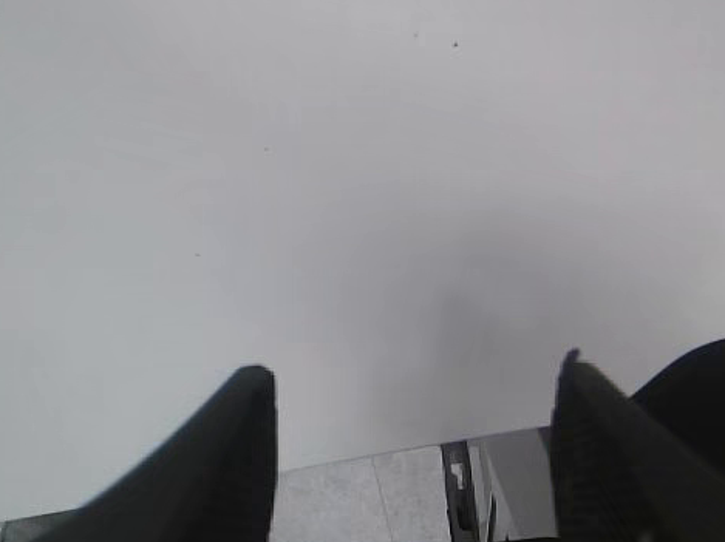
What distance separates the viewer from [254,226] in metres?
0.29

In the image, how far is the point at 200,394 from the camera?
0.31m

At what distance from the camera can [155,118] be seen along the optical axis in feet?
0.93

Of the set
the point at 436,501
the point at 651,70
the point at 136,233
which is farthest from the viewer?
the point at 436,501

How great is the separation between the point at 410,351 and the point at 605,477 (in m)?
0.21

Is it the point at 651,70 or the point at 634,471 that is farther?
the point at 651,70

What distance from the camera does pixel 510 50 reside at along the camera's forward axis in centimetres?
27.3

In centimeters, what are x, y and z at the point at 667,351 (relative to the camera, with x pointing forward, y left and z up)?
(30.1, -12.1, -3.2)

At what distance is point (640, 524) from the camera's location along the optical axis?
84 mm

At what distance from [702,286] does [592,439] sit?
221mm

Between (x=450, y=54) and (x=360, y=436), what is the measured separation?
154 mm

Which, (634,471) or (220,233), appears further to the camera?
(220,233)

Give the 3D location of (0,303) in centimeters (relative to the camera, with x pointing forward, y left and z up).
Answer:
(30.5, 13.9, -1.2)

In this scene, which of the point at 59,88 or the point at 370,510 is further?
the point at 370,510

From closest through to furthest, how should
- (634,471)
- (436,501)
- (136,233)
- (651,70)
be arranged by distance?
(634,471)
(651,70)
(136,233)
(436,501)

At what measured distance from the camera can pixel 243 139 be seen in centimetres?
28.5

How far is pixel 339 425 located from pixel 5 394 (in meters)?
0.13

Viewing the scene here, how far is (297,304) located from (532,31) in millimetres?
137

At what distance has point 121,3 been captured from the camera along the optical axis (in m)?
0.27

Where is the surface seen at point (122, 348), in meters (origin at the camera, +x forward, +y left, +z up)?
(0.307, 0.094, -0.030)

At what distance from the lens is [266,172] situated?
288 mm

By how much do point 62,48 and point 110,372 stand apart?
12.5 cm

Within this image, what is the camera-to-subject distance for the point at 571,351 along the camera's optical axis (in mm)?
301
